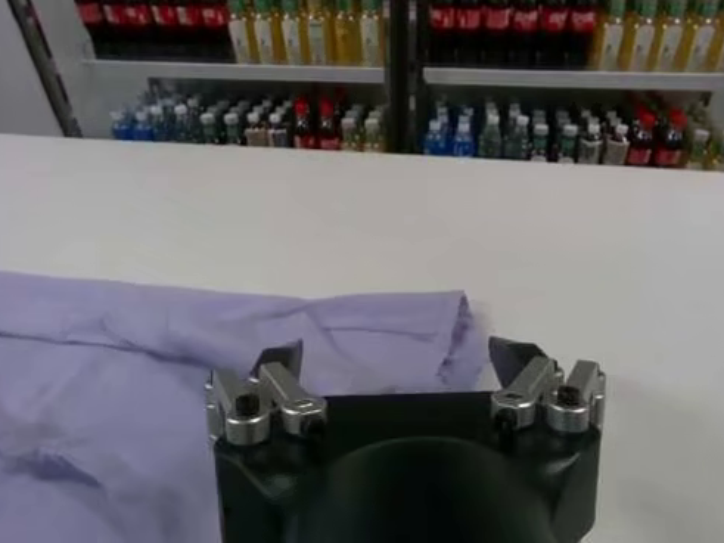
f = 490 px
Which of the point at (285, 301) and the point at (39, 28) is at the greater distance from the camera?
Answer:
The point at (39, 28).
Now determine: the point at (692, 434) or the point at (671, 230), which is farther from the camera?
Answer:
The point at (671, 230).
How far away does the point at (674, 25) sit from the point where this was shot? A rough figure will do.
Answer:
45 inches.
Tell me the distance between the camera and the point at (33, 275). A rough figure will do.
Answer:
18 inches.
Give me the depth of the point at (628, 292). A rough figure will do.
Answer:
15 inches.
